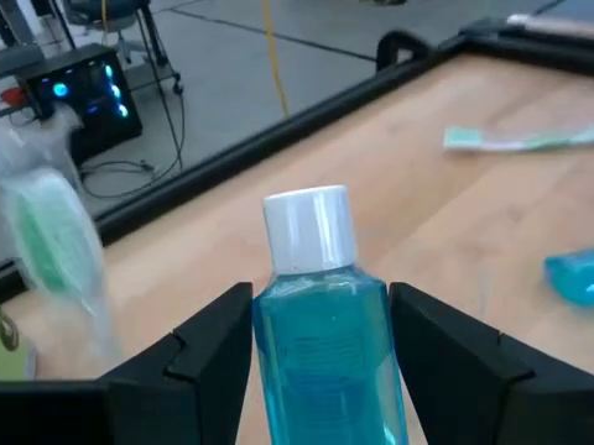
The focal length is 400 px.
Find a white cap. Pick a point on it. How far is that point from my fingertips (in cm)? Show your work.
Where the fingertips would meet: at (320, 296), depth ~ 11.0 cm
White cap: at (308, 229), depth ~ 9.9 cm
Ahead = object depth - fingertip depth = 9.9 - 11.0 = -1.1 cm
Right of the fingertips ~ -0.4 cm
Down from the fingertips ~ -1.8 cm
Total distance = sqrt(ahead**2 + right**2 + down**2) = sqrt((-1.1)**2 + (-0.4)**2 + (-1.8)**2) = 2.1 cm
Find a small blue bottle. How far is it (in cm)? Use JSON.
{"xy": [319, 328], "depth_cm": 9.2}
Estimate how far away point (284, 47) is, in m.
3.198
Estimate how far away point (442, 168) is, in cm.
33.6
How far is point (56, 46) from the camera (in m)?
2.183
